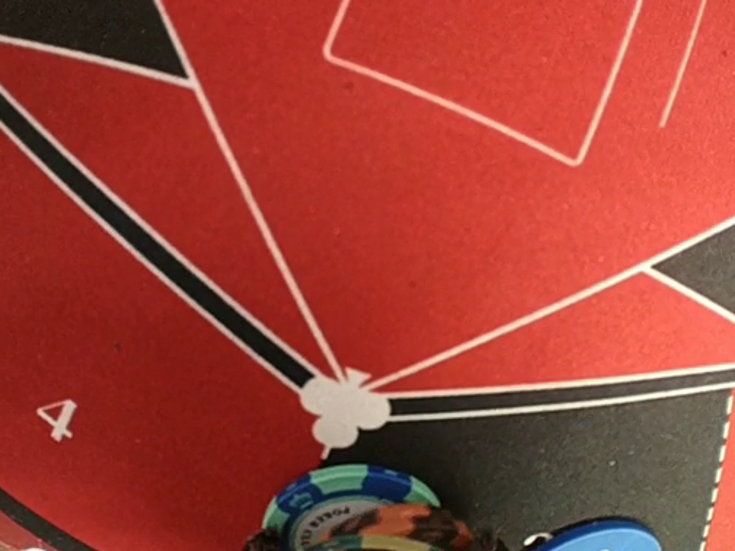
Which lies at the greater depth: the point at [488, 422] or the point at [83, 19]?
the point at [488, 422]
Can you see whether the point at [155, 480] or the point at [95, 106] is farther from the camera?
the point at [155, 480]
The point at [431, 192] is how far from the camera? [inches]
3.0 inches
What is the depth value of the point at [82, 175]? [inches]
2.9 inches
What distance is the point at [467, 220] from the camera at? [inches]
3.1 inches
